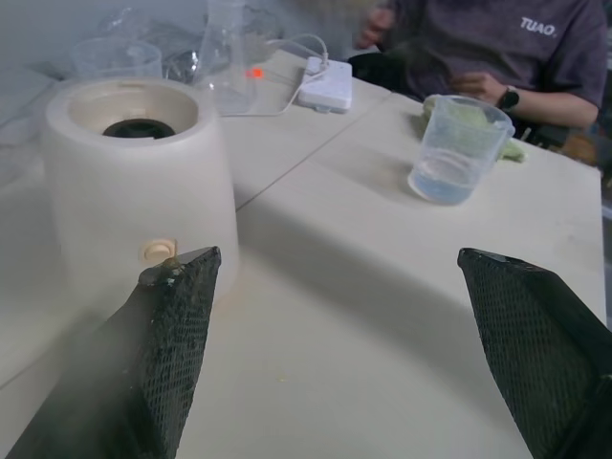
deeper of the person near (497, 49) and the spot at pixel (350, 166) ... The person near (497, 49)
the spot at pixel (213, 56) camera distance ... 52.7 centimetres
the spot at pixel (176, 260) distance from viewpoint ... 8.5 centimetres
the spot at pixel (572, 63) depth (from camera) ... 89.0 centimetres
